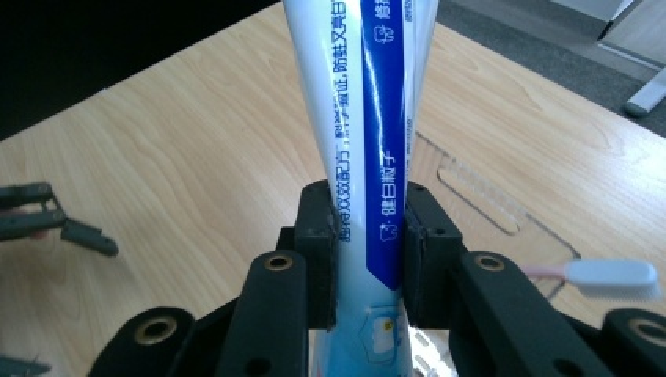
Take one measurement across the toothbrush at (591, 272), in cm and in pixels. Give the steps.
True size ≈ 1.6 cm
Edges: (591, 258), (591, 296)
Size in pixels = 296 - 258 = 38 px
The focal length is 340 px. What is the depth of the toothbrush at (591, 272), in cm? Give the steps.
Distance = focal length × true size / size in pixels = 340 × 1.6 / 38 = 14.3 cm
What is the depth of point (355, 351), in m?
0.083
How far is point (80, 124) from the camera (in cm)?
39.2
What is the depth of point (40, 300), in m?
0.281
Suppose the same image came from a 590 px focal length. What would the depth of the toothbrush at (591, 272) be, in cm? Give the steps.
Distance = focal length × true size / size in pixels = 590 × 1.6 / 38 = 24.8 cm
